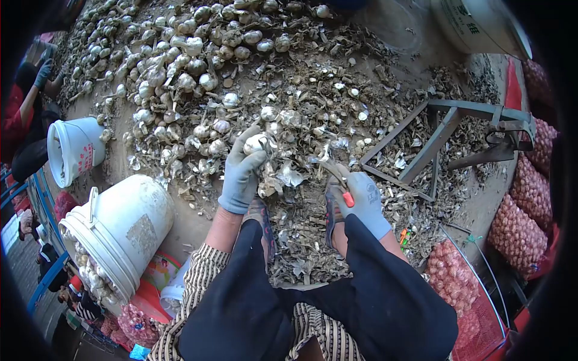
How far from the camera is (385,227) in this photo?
1.124 ft

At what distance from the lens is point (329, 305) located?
29.6 centimetres

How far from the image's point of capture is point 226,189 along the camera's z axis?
33.2 centimetres

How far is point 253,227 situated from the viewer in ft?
1.210

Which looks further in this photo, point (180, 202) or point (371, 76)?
point (180, 202)

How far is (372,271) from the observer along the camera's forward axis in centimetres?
24.2

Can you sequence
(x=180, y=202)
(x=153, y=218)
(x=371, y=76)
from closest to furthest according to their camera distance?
(x=371, y=76) < (x=153, y=218) < (x=180, y=202)

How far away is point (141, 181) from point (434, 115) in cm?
99.6

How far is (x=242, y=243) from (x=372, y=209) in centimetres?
25.8

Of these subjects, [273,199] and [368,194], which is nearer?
[368,194]

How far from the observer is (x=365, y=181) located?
1.189 feet

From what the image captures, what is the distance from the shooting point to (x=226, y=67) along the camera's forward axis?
0.417 metres

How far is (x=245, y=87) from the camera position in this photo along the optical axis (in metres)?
0.448

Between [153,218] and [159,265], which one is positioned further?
[159,265]

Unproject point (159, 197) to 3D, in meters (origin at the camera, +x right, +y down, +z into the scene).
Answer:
(-0.419, 0.058, 0.539)

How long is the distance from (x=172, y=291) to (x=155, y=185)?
363mm

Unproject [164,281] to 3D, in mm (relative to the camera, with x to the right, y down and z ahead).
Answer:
(-486, 424, 574)

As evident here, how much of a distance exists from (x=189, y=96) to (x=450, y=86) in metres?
0.837

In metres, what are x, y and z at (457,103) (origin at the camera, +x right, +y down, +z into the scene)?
(0.433, -0.189, 0.266)

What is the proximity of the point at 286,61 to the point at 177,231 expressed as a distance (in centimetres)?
73.0

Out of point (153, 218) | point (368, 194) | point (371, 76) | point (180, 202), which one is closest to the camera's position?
point (368, 194)

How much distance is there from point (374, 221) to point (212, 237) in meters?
0.320

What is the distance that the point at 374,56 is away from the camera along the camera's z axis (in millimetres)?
396
